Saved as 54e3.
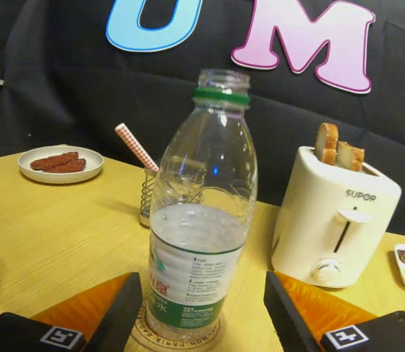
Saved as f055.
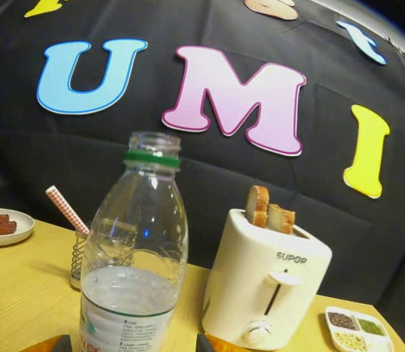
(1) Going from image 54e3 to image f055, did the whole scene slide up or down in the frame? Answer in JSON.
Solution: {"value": "down"}
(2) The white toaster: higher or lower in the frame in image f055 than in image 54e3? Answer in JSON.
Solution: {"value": "lower"}
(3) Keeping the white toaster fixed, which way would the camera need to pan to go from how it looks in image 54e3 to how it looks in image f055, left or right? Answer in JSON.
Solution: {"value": "right"}
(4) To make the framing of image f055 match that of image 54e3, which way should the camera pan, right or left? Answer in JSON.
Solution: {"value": "left"}
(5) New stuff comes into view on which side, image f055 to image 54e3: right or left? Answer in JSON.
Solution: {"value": "left"}
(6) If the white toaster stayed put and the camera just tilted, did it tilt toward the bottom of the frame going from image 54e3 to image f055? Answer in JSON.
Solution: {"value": "no"}
